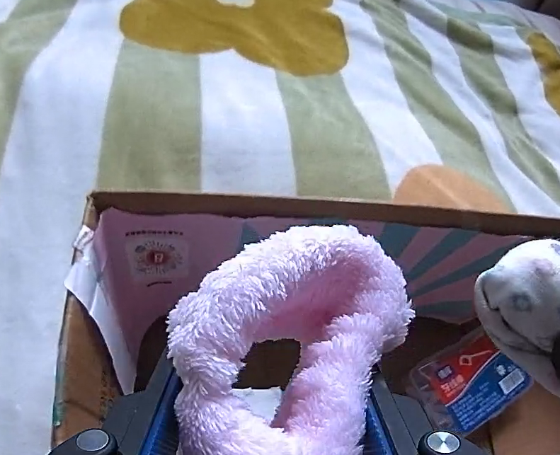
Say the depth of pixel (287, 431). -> roughly 0.085m
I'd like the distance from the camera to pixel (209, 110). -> roughly 0.320m
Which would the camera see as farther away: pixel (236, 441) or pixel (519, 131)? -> pixel (519, 131)
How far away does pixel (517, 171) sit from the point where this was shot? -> roughly 0.395m
